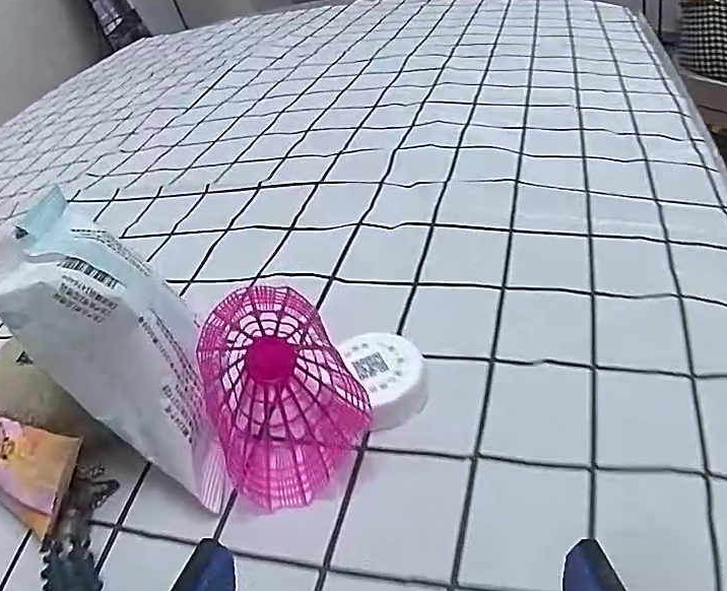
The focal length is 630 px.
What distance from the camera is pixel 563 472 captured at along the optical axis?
0.185 meters

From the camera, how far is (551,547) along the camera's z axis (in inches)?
6.46

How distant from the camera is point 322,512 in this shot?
18.8cm

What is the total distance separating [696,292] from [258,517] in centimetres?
20.2

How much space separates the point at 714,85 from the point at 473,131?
3.728 feet

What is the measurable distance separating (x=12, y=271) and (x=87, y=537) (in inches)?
3.61

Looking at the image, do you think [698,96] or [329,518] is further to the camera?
[698,96]

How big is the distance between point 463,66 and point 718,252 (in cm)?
34.0

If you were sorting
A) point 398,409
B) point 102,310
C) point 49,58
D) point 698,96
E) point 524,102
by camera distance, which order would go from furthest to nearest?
point 49,58, point 698,96, point 524,102, point 398,409, point 102,310

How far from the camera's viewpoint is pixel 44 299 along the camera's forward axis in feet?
0.543

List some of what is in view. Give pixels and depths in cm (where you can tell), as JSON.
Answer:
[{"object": "white round lid", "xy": [390, 372], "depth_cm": 21.7}, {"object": "pink mesh basket", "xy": [278, 407]}]

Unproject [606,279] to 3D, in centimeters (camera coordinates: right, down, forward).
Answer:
(10.6, -0.9, 26.1)

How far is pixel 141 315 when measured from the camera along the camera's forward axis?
0.182m

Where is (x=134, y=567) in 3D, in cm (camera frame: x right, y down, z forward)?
(-7.6, 8.5, 18.0)

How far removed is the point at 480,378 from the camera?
22.5 cm

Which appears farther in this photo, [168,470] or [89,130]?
[89,130]

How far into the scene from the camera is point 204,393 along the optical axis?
192mm

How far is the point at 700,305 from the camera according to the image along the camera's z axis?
0.239m
